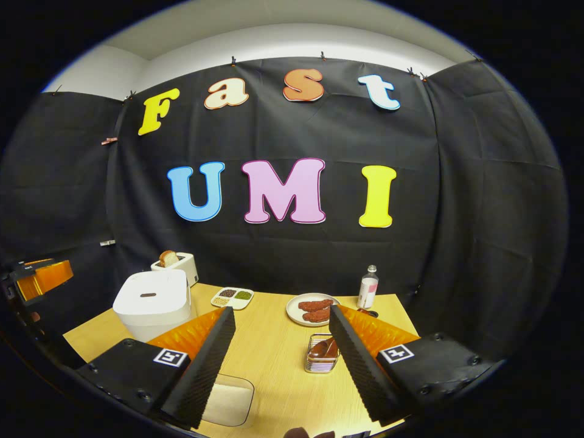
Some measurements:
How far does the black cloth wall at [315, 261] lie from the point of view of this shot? approx. 84.4 cm
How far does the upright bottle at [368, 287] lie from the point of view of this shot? approx. 58.6 cm
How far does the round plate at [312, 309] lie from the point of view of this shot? approx. 60.8 cm
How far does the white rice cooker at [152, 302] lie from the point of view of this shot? approx. 37.3 cm
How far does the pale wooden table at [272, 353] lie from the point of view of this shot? approx. 41.0 cm
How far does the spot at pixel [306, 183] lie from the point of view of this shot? approx. 79.8 cm
